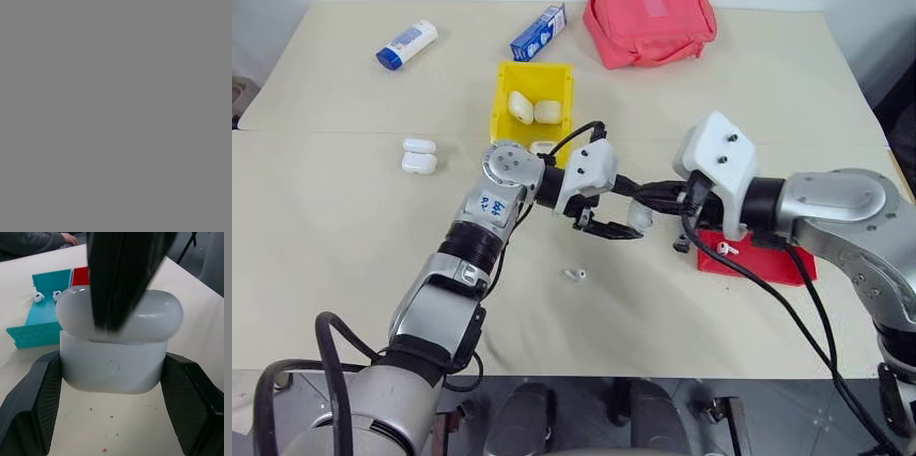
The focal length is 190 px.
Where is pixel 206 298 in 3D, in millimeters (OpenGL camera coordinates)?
(157, 77, -319)

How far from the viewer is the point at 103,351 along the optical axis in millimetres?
82

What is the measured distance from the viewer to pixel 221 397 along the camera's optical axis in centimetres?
6.3

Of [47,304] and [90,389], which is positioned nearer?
[90,389]

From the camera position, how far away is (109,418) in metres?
0.172

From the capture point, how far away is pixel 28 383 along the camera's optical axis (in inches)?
2.57

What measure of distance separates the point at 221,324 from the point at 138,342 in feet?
0.773

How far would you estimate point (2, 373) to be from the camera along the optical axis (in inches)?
9.12

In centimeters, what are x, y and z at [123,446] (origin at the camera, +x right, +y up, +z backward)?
(0.9, -8.6, -15.3)

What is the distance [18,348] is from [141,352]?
8.50 inches

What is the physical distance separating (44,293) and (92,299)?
334 millimetres

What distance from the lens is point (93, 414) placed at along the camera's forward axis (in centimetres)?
17.5

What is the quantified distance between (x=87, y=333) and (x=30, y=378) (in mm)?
28

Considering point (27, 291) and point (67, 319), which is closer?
point (67, 319)

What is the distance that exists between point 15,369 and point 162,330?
220 millimetres

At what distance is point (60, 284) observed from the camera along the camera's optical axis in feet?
1.154

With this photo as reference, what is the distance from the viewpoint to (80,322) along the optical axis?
0.238 feet

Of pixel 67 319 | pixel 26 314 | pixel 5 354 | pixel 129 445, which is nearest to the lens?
pixel 67 319

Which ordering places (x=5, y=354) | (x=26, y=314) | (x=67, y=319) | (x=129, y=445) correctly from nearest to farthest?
(x=67, y=319) → (x=129, y=445) → (x=5, y=354) → (x=26, y=314)

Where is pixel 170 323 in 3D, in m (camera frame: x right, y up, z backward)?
(0.023, 0.008, -0.075)

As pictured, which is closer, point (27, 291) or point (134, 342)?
point (134, 342)

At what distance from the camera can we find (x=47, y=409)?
6.7 cm

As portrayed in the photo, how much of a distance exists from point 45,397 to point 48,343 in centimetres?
18.7
